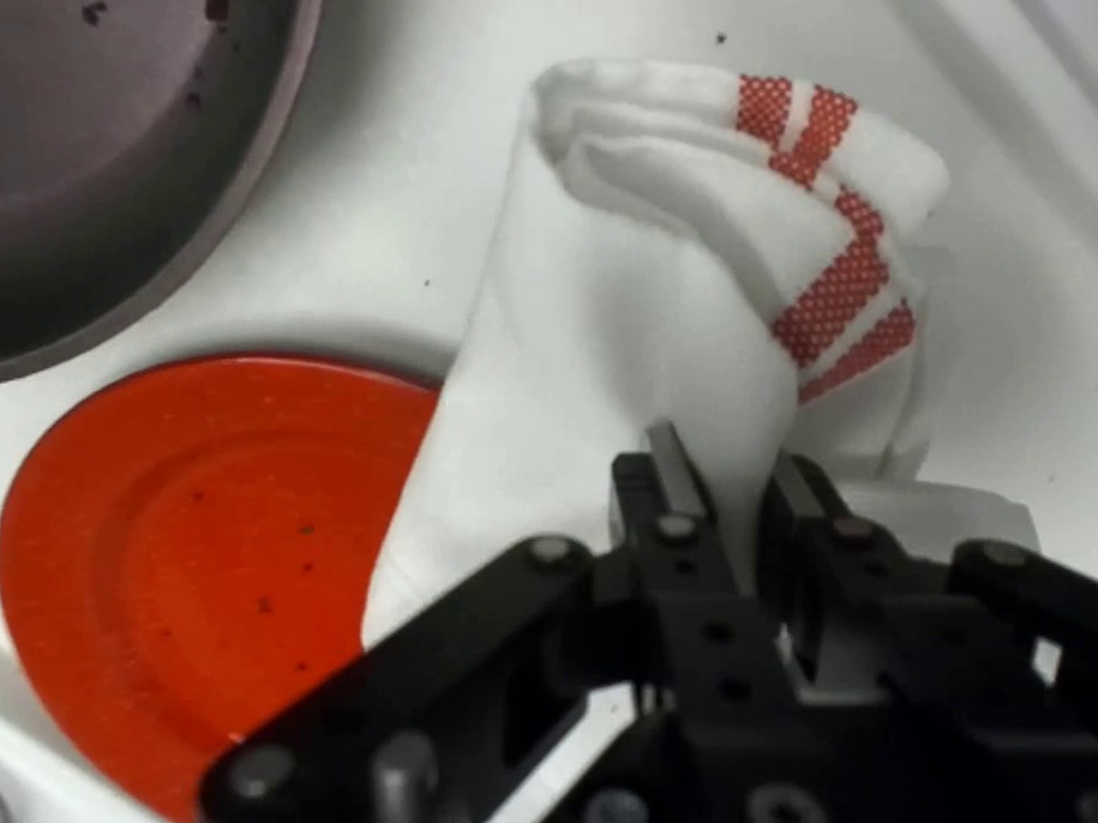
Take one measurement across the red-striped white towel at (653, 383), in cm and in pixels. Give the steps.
Physical span ≈ 8.8 cm
Edges: (471, 324), (912, 467)
Span in pixels = sqrt((912 - 471)^2 + (467 - 324)^2) = 464 px
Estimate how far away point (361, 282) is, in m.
0.29
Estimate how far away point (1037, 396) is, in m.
0.28
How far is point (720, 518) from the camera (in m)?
0.15
